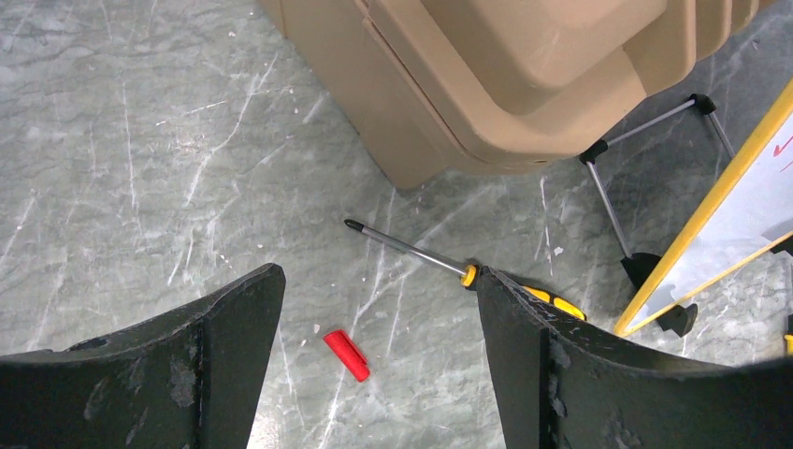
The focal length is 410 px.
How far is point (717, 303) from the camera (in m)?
0.36
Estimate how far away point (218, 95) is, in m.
0.29
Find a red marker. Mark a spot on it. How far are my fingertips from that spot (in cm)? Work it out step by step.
Where the fingertips would meet: pixel (378, 274), depth ≈ 14.9 cm
Red marker: pixel (342, 346), depth ≈ 28.6 cm
Ahead = object depth - fingertip depth = 28.6 - 14.9 = 13.7 cm
Right of the fingertips ≈ -3.1 cm
Down from the fingertips ≈ 6.7 cm
Distance = sqrt(ahead^2 + right^2 + down^2) = sqrt(13.7^2 + (-3.1)^2 + 6.7^2) = 15.6 cm
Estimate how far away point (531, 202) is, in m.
0.34
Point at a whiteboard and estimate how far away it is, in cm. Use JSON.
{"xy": [722, 242], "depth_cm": 24.1}
